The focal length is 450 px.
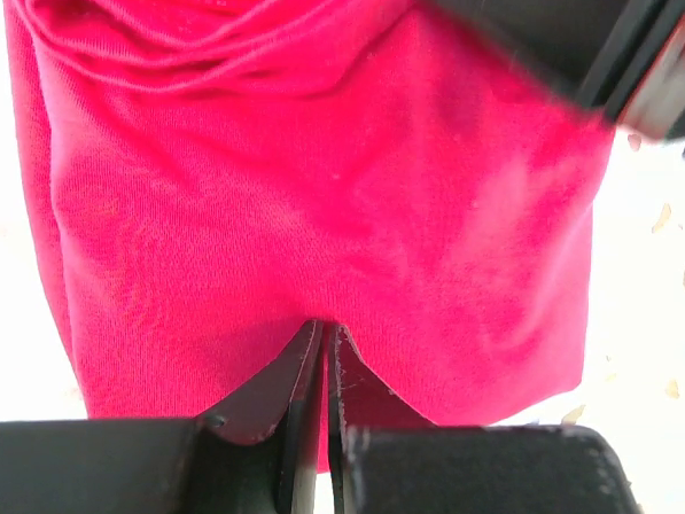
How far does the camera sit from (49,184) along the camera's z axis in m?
0.127

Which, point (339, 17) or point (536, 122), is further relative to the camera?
point (536, 122)

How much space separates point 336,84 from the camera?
14.5 cm

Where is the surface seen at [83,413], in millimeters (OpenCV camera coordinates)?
(-89, 54, 153)

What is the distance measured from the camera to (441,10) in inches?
5.77

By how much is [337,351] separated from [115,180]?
76 mm

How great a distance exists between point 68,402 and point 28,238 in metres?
0.056

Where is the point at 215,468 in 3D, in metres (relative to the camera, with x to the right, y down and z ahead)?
(-0.010, 0.017, 0.037)

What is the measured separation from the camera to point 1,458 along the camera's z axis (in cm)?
3.2

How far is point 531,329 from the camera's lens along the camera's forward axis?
0.186 metres

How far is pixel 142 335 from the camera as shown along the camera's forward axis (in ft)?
0.441

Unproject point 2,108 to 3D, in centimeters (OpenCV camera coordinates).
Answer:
(-9.9, -4.3, 13.1)

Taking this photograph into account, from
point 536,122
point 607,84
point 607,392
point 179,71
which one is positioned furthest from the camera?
point 607,392

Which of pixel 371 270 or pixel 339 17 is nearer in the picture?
pixel 339 17

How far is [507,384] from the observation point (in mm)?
185

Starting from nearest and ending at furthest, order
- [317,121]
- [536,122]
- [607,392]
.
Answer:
[317,121] → [536,122] → [607,392]

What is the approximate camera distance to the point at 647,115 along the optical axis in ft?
0.218

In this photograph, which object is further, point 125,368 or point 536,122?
point 536,122

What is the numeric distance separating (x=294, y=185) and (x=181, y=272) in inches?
1.73

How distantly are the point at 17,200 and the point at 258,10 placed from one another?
92 mm

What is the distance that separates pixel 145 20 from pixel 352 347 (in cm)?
10.3

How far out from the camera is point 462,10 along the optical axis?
0.107 meters

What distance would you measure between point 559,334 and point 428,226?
84 millimetres
